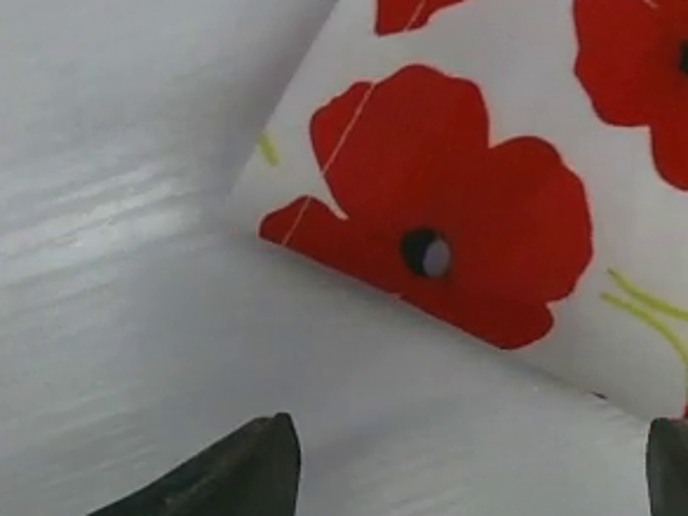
In three-dimensional space, how far apart are the point at (261, 268) and the point at (231, 87)? Answer: Close to 0.035 metres.
distance camera the point at (581, 299) Answer: I'd estimate 0.184 metres.
The point at (581, 299) to the point at (665, 165), how far? Answer: About 0.033 metres apart.
Please give distance of the point at (592, 266) from the point at (179, 118). Answer: Looks like 0.086 metres.
camera to the point at (592, 266) distance pls Answer: Roughly 0.183 metres.
Range to the point at (463, 233)? Answer: Around 0.184 metres.
In this photo, does the point at (179, 118) lie less than 0.082 metres from the point the shot was taken from? Answer: no
